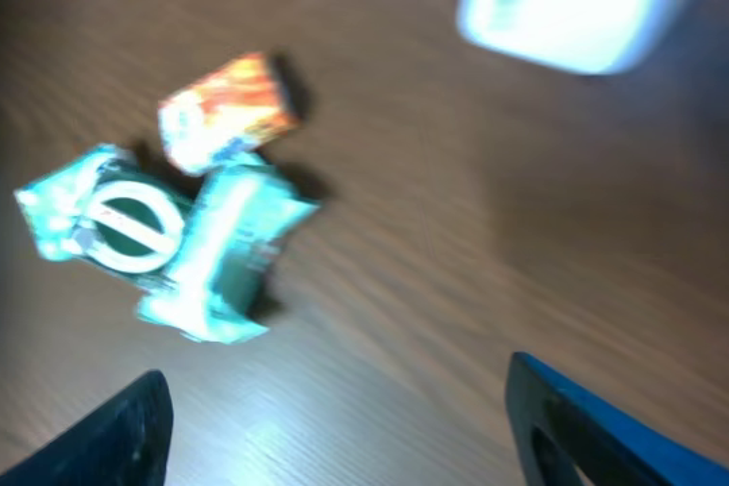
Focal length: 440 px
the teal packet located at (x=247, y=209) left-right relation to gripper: Left.
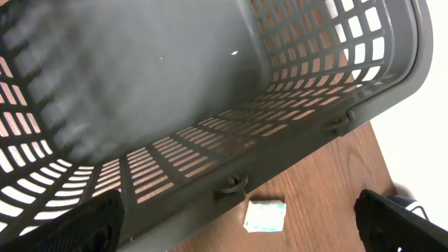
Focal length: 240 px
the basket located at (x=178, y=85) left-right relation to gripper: Left.
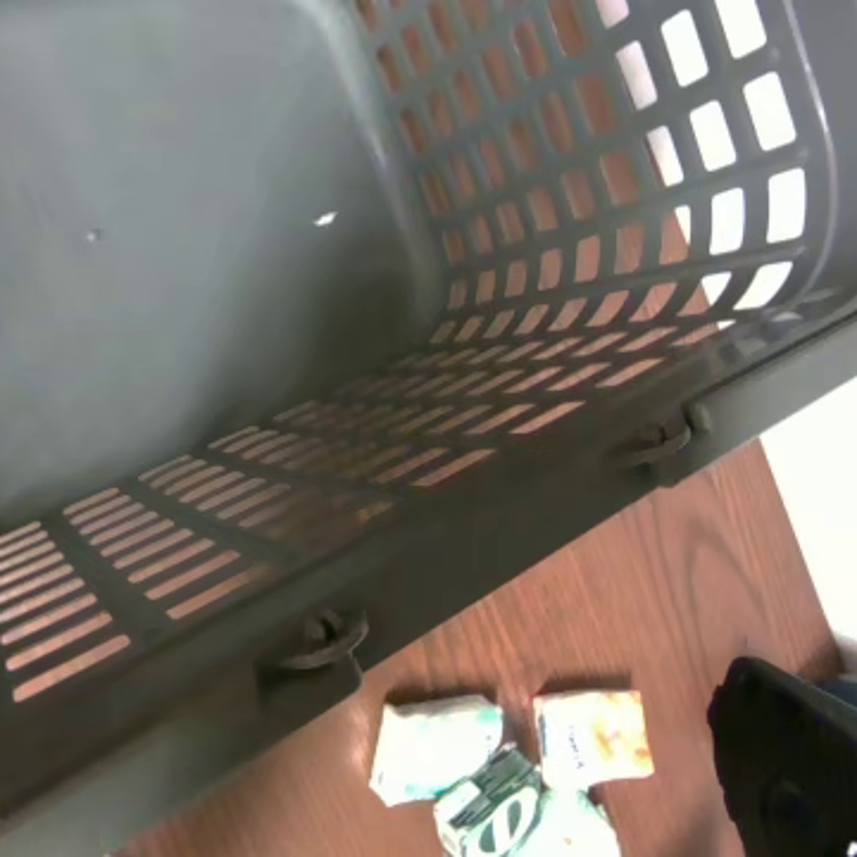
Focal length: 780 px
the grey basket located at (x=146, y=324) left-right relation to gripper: Left.
